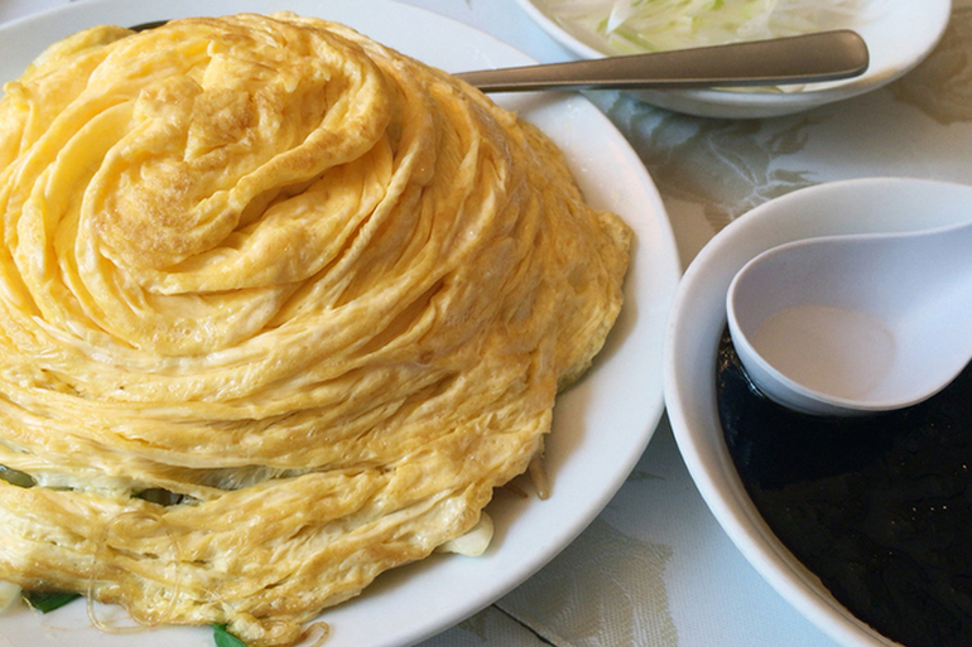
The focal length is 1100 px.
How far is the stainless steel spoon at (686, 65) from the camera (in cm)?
35.0
